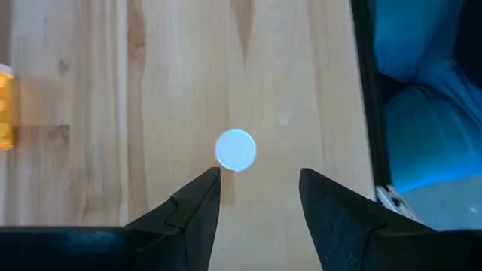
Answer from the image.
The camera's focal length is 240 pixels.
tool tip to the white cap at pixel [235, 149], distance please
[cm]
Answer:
6cm.
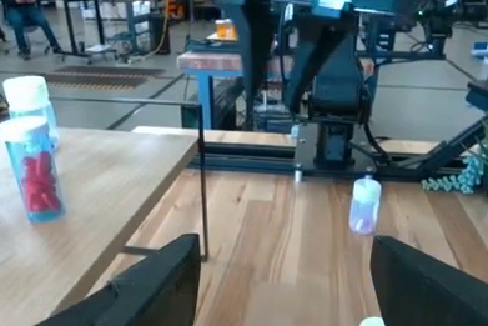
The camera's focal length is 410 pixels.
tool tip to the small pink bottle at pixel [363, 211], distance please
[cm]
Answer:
40cm.
